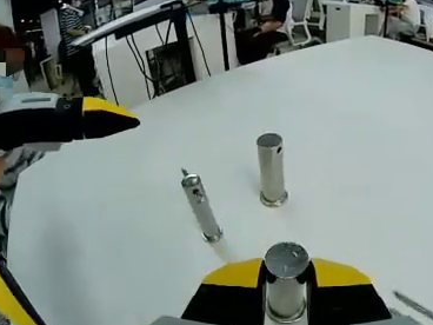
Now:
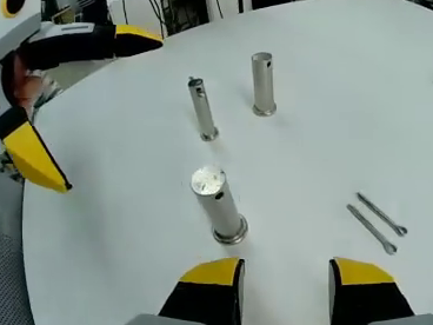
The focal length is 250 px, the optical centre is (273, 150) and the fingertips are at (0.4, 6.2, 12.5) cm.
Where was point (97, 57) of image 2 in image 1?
[64, 138]
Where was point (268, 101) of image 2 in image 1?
[278, 189]
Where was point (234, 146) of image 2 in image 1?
[244, 249]
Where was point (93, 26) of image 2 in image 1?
[57, 99]
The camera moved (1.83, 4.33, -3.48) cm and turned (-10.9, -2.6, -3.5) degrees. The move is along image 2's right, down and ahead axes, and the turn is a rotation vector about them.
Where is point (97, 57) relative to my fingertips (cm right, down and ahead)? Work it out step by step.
In image 1: (64, 138)
Lens distortion: too large to triangulate
Estimated depth ≈ 16.3 cm
Right of the camera ≈ -15.1 cm
Down from the camera ≈ -8.0 cm
Offset = (right, down, depth) - fingertips = (-15.1, -8.0, 16.3) - (0.4, 6.2, 12.5) = (-15.5, -14.2, 3.8) cm
Would the fingertips close on that exact spot? no
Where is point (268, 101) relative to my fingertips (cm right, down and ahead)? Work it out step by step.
In image 1: (278, 189)
Lens distortion: small
With the camera's turn undone = (278, 189) rotated by (10.9, 2.6, 3.5) degrees = (288, 142)
Disparity in y = 142 - 101 = 41 px
Pixels from centre = 142 - 150 = -8 px
Depth = (focal length * move down - pixels from centre * move ahead) / disparity = (250 * 4.33 - (-8) * (-3.48)) / 41 = (1082.5 - 27.84) / 41 = 1054.66 / 41 = 25.7 cm
Right of the camera = (x - centre x) * depth / focal length = (268 - 273) * 25.7 / 250 = -0.5 cm
Down from the camera = (y - centre y) * depth / focal length = (101 - 150) * 25.7 / 250 = -5.0 cm
Offset = (right, down, depth) - fingertips = (-0.5, -5.0, 25.7) - (0.4, 6.2, 12.5) = (-0.9, -11.2, 13.2) cm
Would the fingertips close on that exact spot? no
